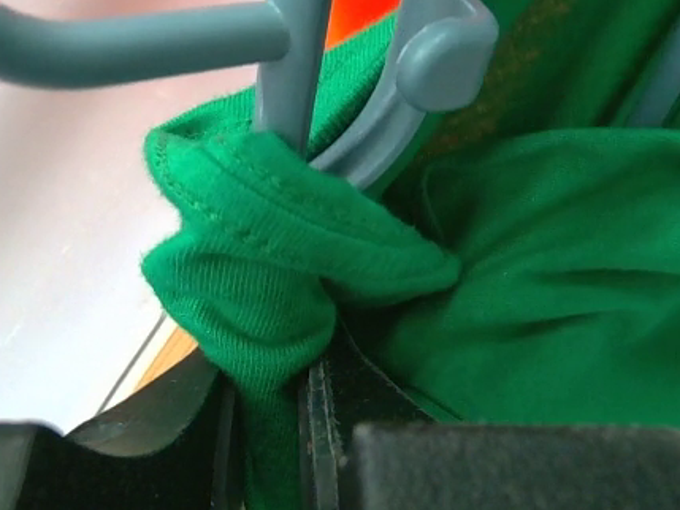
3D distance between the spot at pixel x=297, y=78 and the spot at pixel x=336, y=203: 2.2 centimeters
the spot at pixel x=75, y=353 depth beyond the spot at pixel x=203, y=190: 49.9 centimeters
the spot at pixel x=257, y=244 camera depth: 9.3 centimeters
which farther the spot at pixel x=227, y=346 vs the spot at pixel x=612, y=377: the spot at pixel x=612, y=377
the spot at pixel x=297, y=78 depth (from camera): 8.7 centimeters
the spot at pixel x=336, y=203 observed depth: 10.0 centimeters
